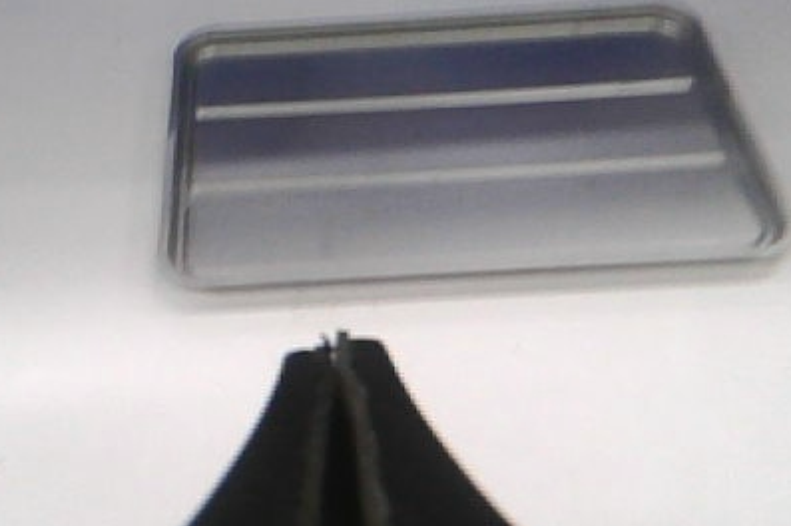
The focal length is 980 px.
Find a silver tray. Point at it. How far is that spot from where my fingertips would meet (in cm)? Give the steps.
Where the fingertips would meet: pixel (343, 421), depth ≈ 11.7 cm
Silver tray: pixel (548, 140), depth ≈ 40.7 cm
Forward = object depth - fingertip depth = 40.7 - 11.7 = 29.0 cm
Right of the fingertips ≈ 9.3 cm
Down from the fingertips ≈ -3.7 cm
Total distance = sqrt(forward^2 + right^2 + down^2) = sqrt(29.0^2 + 9.3^2 + (-3.7)^2) = 30.7 cm
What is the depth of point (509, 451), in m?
0.320
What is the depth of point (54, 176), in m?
0.409
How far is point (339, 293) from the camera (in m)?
0.363
